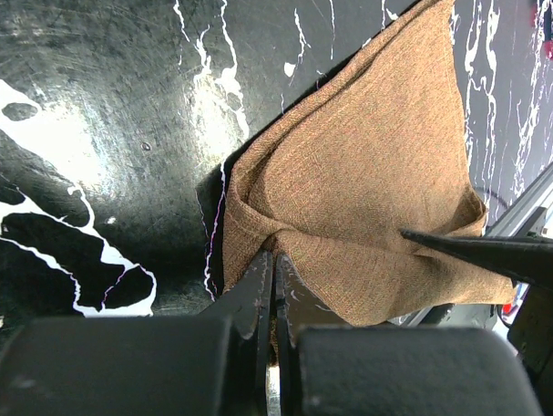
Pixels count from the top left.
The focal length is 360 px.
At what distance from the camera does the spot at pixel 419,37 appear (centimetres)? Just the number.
20.7

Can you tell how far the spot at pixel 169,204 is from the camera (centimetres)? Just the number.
12.4

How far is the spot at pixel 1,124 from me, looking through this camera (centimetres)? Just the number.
9.0

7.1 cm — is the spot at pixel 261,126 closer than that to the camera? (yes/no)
no

